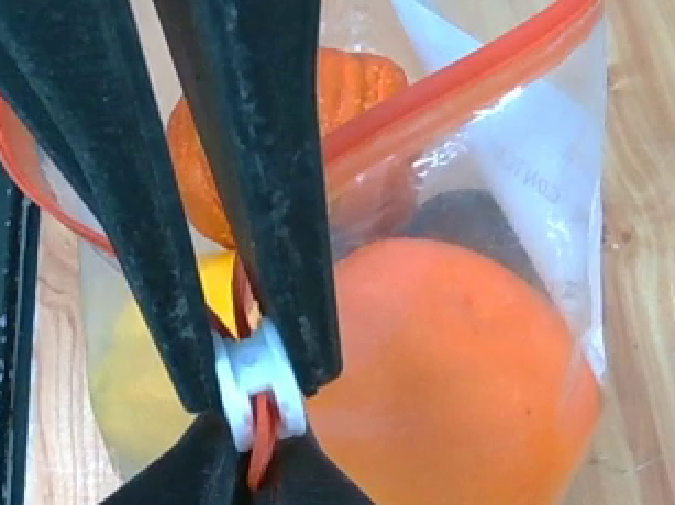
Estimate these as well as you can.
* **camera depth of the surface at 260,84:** 3 in
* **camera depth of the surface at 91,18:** 3 in
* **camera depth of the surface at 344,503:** 4 in
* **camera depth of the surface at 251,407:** 4 in
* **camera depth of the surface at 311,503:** 3 in
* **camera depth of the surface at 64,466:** 14 in
